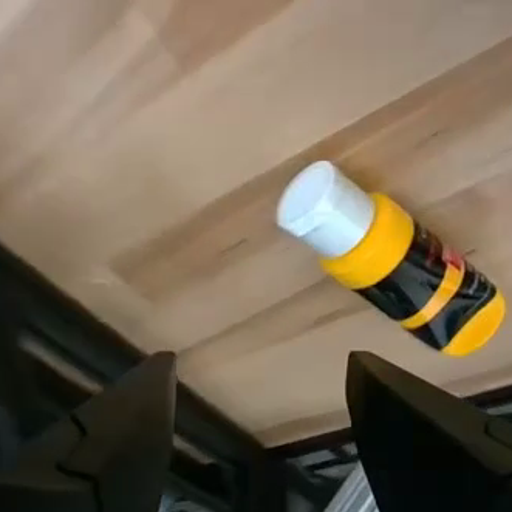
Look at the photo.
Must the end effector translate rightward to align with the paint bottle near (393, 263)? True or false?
True

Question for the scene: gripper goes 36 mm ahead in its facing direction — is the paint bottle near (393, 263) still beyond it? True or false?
True

